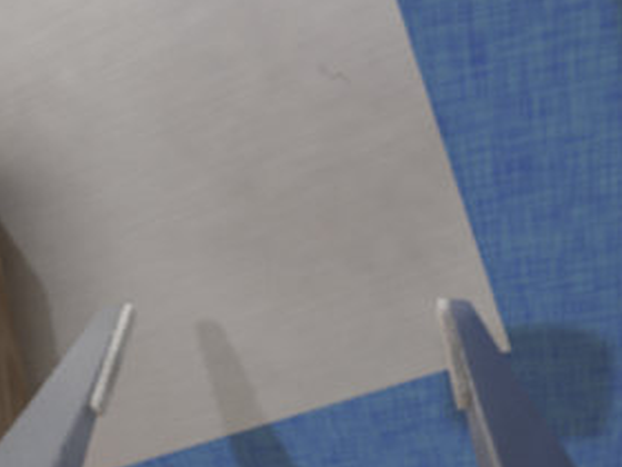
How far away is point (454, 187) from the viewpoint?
16.5 cm

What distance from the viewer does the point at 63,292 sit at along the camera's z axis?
0.188 m

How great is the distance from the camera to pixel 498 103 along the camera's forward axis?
15.5 cm

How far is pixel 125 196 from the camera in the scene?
0.564 feet

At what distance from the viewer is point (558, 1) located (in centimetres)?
14.3

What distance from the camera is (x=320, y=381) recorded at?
200mm

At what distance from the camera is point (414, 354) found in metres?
0.192

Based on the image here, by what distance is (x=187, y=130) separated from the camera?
0.162m
